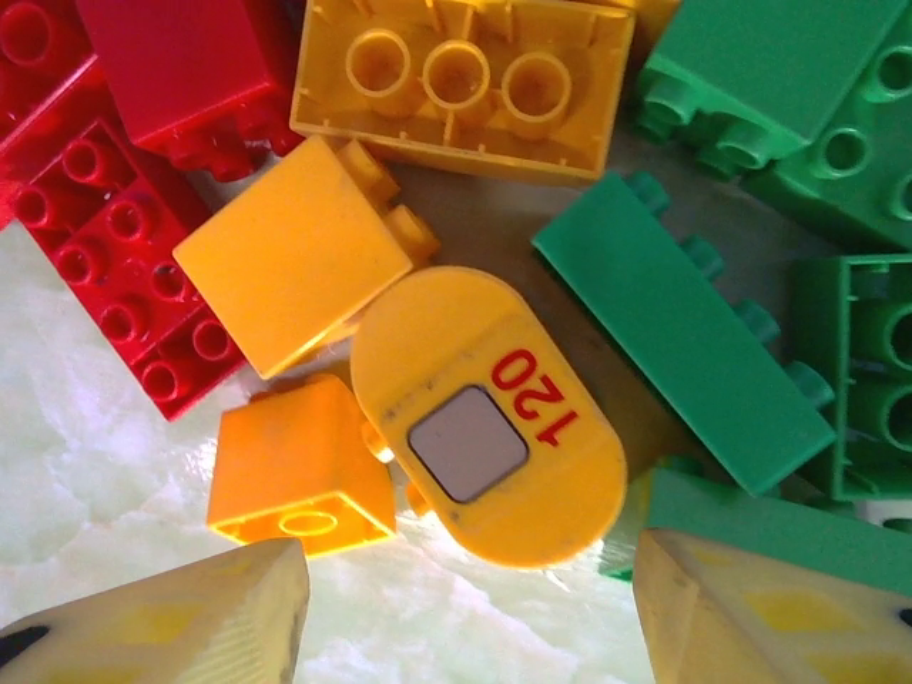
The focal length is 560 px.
### Which way does the green lego near (748, 409) travel if it's shoved outward, away from the photo's middle, left or right?
A) right
B) left
A

### If the picture were gradually cropped from its left side, which of the red lego near (201, 70) or the green brick near (844, 547) would survive longer?
A) the red lego
B) the green brick
B

### To move the view from the green brick near (844, 547) over to the red lego near (201, 70), should the camera pan right or left?
A) left
B) right
A

